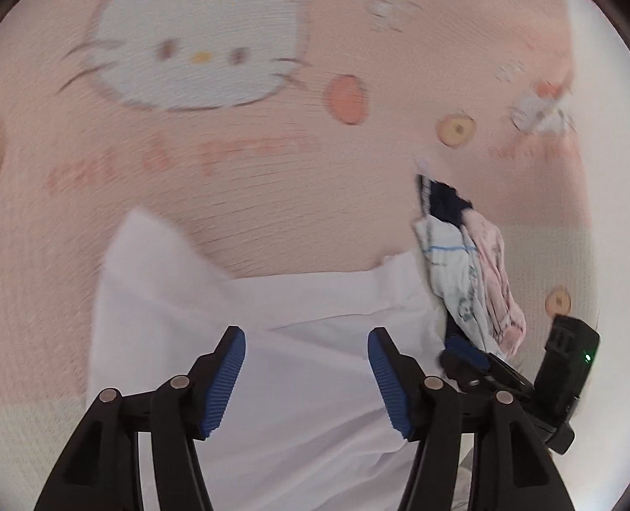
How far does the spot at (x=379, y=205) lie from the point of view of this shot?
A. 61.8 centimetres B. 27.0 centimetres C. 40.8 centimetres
B
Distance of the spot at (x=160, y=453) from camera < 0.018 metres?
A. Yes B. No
B
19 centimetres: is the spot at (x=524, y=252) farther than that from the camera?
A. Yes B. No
A
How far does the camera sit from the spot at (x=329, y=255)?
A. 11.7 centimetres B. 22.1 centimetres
B
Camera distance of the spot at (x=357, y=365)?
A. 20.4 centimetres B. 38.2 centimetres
A
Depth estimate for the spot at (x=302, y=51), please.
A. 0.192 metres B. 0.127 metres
A
